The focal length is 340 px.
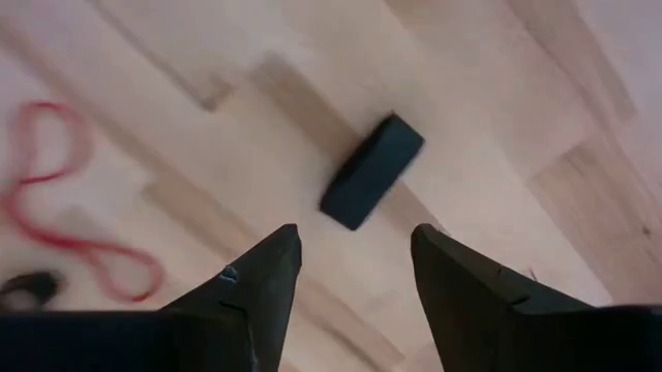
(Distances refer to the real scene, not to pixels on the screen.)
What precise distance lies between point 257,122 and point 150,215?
7.9cm

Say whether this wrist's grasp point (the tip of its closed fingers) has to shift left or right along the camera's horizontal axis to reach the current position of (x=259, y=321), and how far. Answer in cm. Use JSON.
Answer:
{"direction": "left", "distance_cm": 2.4}

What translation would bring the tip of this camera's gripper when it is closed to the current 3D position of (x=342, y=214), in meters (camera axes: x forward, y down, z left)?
(0.045, -0.004, 0.004)

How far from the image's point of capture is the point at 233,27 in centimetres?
14.2

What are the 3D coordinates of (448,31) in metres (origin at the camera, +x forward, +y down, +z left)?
(0.141, -0.064, -0.050)

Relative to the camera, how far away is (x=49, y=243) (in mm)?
186

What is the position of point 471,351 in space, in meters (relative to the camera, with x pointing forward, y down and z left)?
(0.072, 0.037, -0.031)

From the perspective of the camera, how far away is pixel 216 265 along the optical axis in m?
0.188

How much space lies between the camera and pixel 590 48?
0.142m

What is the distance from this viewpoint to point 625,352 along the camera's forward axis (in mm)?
40

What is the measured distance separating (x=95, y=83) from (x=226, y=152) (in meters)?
0.065

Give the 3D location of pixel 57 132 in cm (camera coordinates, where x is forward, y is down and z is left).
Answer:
(16.2, -2.4, 13.2)

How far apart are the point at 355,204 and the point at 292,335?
106 millimetres

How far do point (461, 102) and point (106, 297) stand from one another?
225mm

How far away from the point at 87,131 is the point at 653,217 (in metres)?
0.286

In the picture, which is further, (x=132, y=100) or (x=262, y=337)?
(x=132, y=100)

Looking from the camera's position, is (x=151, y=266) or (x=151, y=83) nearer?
(x=151, y=83)

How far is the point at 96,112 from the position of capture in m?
0.157

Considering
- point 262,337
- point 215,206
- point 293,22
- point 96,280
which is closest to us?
point 262,337

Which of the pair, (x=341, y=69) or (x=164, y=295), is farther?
(x=164, y=295)

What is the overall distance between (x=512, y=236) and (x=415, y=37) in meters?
0.114

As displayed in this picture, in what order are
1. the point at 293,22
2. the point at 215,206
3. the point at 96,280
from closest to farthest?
the point at 293,22
the point at 215,206
the point at 96,280

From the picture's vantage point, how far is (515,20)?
0.455 ft

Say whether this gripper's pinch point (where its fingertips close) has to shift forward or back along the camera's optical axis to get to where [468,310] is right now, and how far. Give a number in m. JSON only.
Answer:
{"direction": "back", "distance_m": 0.036}

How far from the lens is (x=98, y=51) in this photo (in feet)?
0.483

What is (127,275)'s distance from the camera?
192 mm

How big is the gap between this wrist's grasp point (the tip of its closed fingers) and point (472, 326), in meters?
0.044
